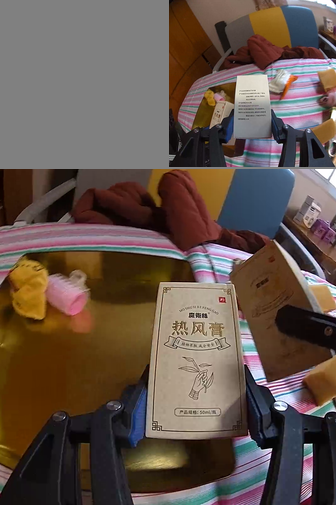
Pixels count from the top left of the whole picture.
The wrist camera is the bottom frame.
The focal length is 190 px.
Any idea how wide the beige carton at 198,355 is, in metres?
Approx. 0.05 metres
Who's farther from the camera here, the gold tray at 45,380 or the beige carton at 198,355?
The gold tray
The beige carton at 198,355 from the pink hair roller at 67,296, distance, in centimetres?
Approx. 19 centimetres
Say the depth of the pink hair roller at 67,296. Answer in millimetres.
Approx. 192 millimetres
